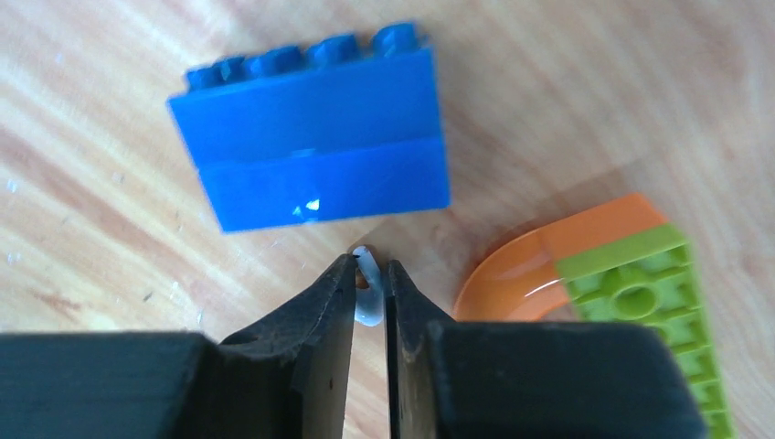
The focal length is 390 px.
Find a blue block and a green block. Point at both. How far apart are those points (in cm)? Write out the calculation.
Blue block: pixel (314, 129), depth: about 9.4 cm
Green block: pixel (649, 283), depth: about 10.5 cm
Offset across the image: about 9.7 cm
Depth offset = 10.5 - 9.4 = 1.1 cm
Straight-line distance = sqrt(offset across the image^2 + depth offset^2) = sqrt(9.7^2 + 1.1^2) = 9.8 cm
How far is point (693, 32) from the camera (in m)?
0.10
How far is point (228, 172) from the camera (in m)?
0.10
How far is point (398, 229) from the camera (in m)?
0.14
